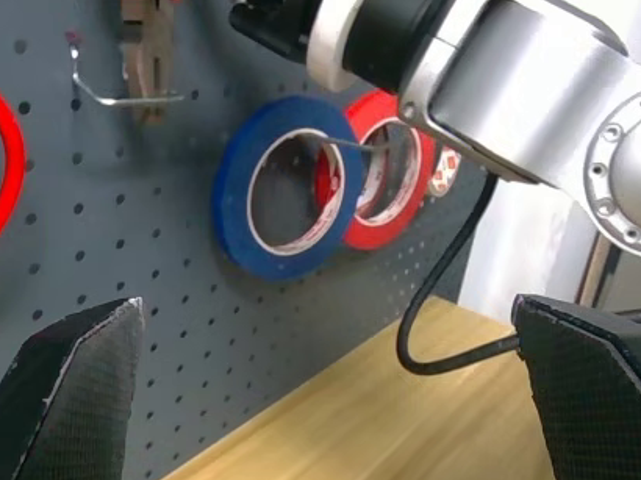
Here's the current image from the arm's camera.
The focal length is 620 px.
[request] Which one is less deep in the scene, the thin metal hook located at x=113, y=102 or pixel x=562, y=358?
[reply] pixel x=562, y=358
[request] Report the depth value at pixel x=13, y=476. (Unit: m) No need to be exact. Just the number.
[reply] 0.06
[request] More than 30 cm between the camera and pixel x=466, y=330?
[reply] yes
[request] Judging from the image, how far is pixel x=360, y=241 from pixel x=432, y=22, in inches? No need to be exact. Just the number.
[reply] 11
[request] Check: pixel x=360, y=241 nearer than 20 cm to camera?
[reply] no
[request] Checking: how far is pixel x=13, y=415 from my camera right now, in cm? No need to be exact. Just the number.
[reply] 6
